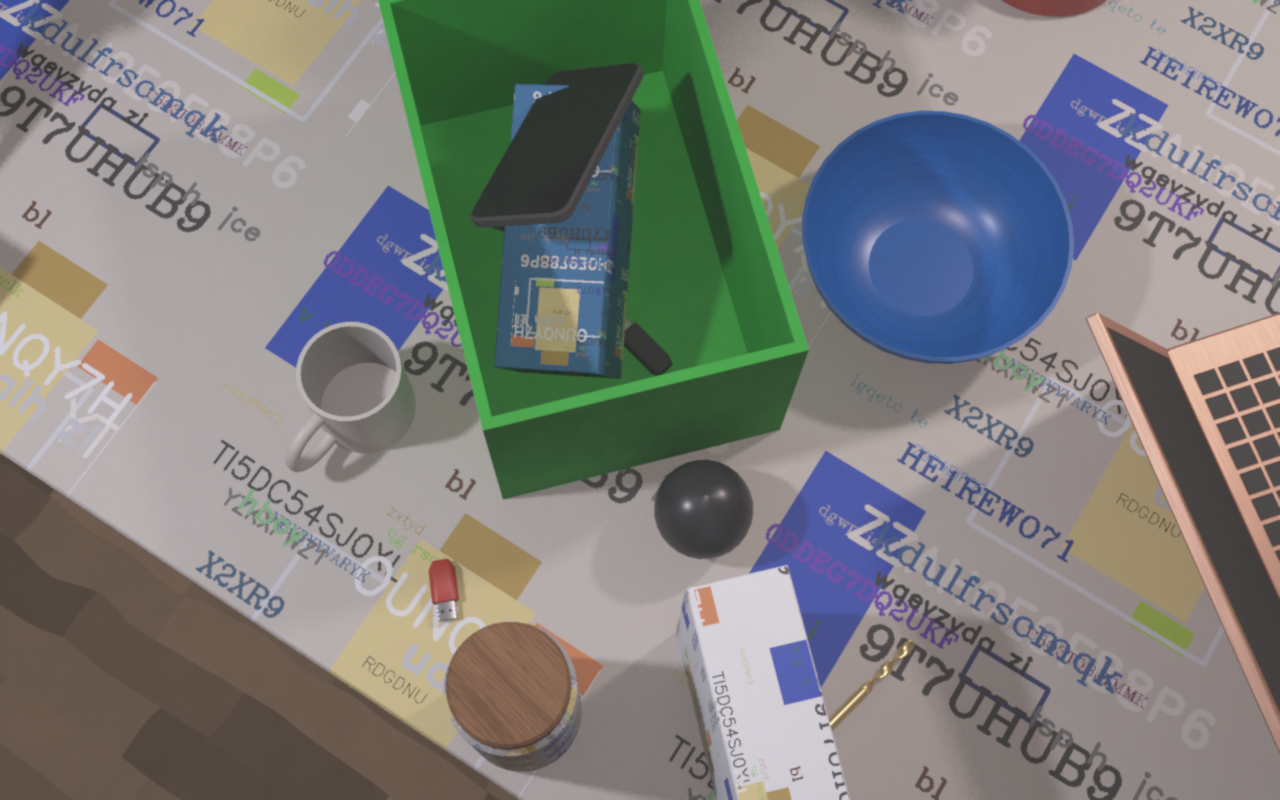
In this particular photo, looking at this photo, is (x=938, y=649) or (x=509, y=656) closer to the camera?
(x=509, y=656)

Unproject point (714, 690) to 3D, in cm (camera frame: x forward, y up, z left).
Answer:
(87.0, -16.4, -4.2)

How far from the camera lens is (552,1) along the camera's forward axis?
103.7 centimetres

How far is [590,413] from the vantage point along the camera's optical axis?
92.9 cm

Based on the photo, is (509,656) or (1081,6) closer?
(509,656)

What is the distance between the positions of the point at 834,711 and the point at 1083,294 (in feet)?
1.165

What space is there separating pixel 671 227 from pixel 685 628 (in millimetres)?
319

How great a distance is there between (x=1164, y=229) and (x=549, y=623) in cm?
53.4

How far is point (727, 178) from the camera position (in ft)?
3.316

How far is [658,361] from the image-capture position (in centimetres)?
108.4

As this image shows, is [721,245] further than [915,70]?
No

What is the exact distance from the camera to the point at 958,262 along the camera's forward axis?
112.1 cm

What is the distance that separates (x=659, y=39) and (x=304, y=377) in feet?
1.167

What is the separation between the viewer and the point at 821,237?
1.097m

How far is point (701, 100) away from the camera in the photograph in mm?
1035

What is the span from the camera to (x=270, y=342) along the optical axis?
1099 millimetres

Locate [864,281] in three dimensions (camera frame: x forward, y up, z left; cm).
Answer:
(111.5, 8.6, -16.2)
